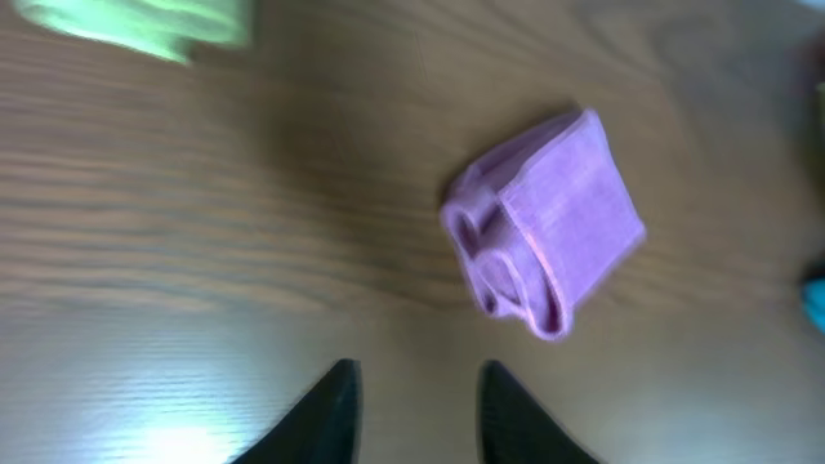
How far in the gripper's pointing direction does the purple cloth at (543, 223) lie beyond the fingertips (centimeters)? Around 18.4 centimeters
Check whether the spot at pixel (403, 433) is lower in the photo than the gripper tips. Yes
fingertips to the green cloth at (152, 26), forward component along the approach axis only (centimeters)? Around 16.9 centimeters
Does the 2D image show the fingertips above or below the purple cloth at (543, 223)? Below
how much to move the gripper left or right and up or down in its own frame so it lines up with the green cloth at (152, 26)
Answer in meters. Left: 0.136 meters / up: 0.074 meters
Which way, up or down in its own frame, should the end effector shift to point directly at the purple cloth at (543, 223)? Down
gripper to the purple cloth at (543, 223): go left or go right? Right
